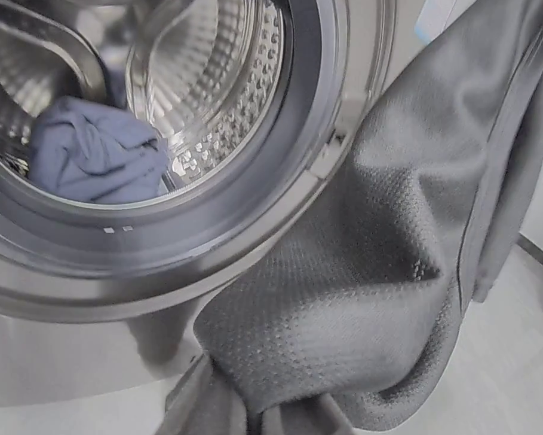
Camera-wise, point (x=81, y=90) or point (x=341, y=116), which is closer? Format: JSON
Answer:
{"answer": "point (x=341, y=116)"}
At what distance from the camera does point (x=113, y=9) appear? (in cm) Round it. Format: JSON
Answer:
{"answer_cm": 33}
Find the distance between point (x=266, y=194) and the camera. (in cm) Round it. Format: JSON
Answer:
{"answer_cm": 31}
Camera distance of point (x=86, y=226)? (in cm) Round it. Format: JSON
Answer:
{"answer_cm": 27}
